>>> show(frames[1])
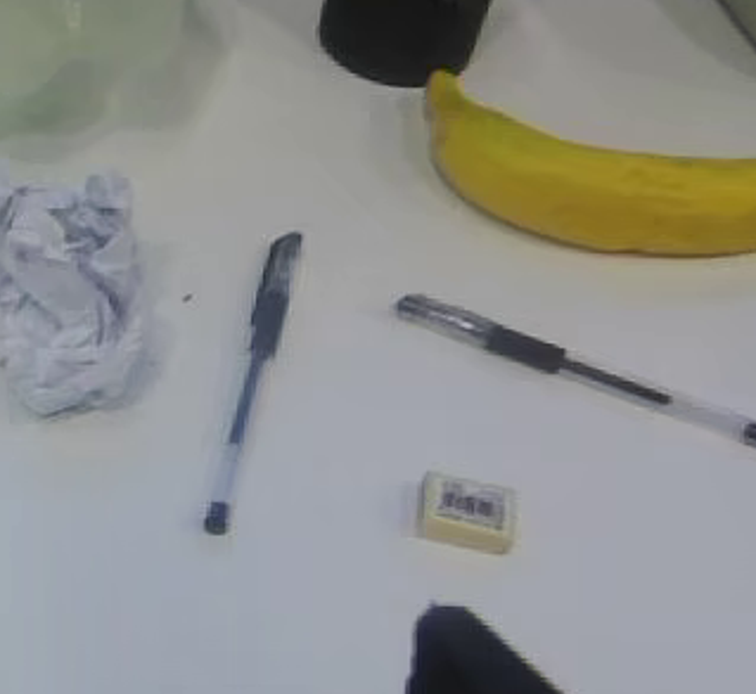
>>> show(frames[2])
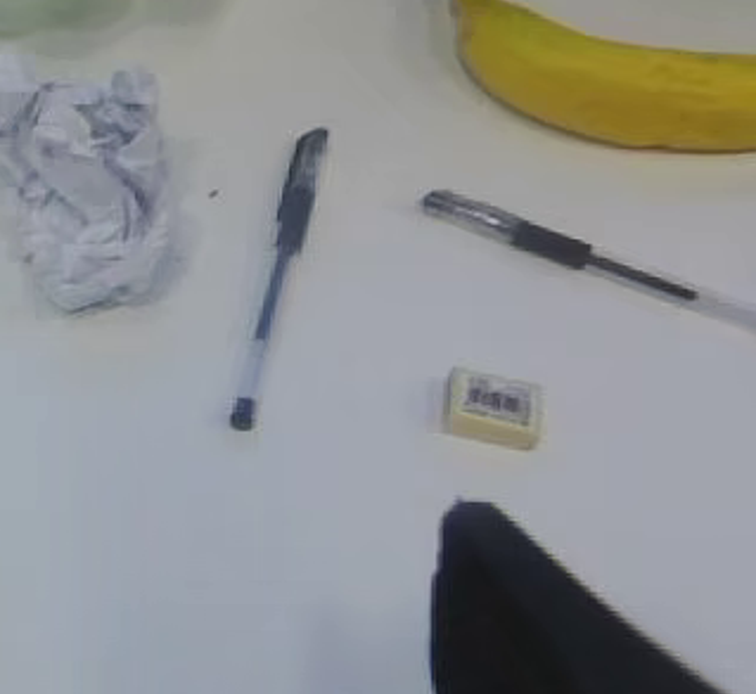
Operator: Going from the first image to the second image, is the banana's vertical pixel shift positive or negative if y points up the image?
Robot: positive
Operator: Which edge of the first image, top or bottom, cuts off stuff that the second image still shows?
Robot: bottom
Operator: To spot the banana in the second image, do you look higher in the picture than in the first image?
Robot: yes
